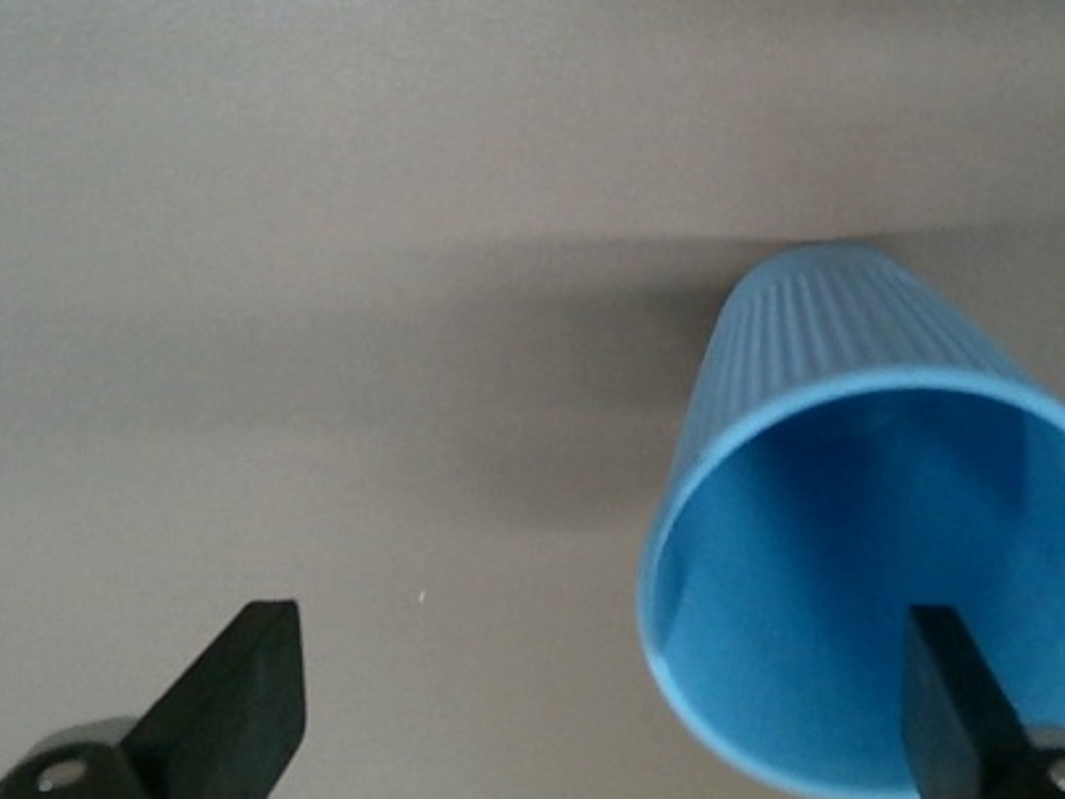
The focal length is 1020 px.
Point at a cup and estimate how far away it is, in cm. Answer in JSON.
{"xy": [876, 466], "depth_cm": 25.6}
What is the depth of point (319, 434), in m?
0.270
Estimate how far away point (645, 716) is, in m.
0.300
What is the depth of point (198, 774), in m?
0.118
